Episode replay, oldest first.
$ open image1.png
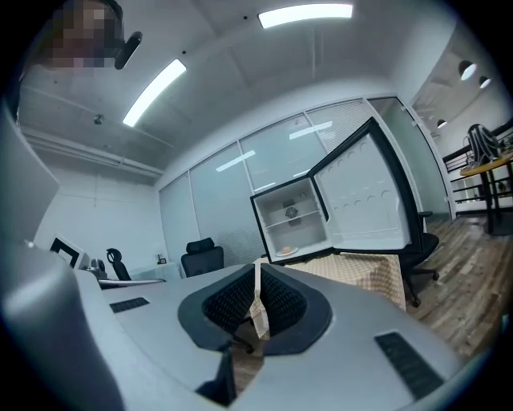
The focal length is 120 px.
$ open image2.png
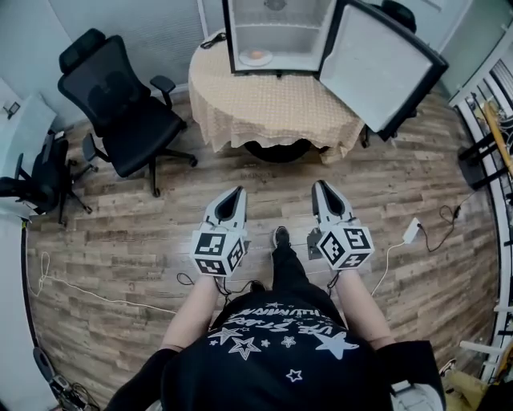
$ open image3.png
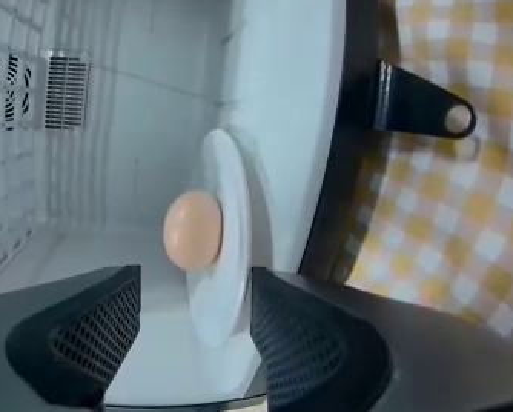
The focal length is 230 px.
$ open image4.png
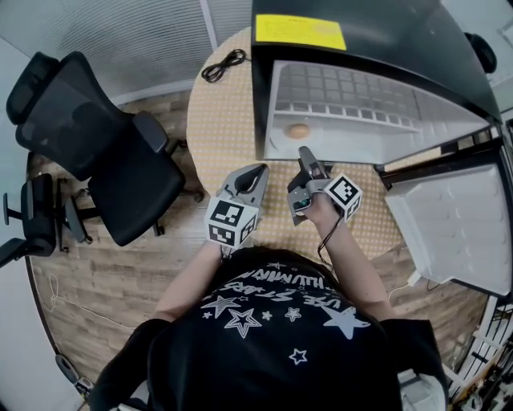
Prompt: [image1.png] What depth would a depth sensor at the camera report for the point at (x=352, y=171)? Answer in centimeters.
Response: 39

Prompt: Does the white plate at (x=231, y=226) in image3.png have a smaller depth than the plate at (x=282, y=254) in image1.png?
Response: Yep.

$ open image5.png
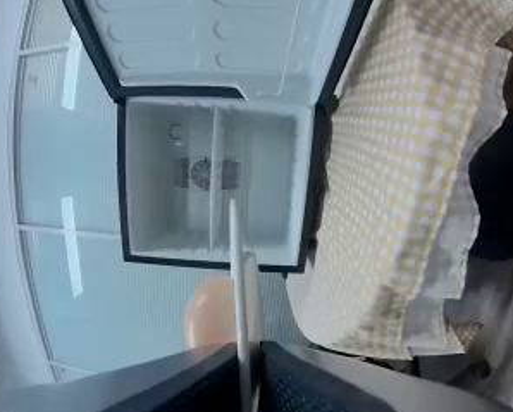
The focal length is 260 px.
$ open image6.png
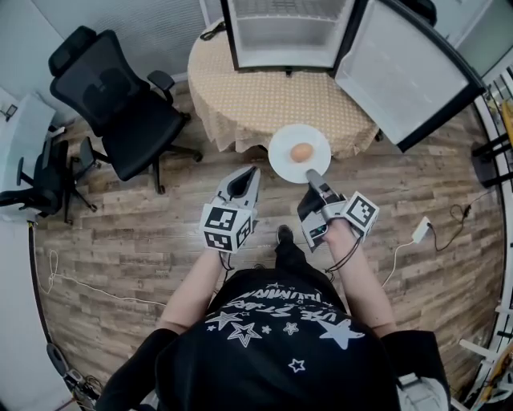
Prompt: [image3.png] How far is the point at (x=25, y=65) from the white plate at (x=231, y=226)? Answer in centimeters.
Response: 29

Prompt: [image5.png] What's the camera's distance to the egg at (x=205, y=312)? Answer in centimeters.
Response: 13

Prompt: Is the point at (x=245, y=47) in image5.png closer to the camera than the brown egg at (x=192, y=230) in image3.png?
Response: Nope.

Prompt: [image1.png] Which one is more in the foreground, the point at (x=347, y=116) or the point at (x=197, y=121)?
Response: point at (x=347, y=116)

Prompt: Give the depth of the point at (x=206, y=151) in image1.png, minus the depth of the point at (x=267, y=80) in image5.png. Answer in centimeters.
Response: 151

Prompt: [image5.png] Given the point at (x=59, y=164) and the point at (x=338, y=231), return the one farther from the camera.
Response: point at (x=59, y=164)

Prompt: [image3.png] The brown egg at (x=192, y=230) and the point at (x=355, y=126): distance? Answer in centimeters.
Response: 11

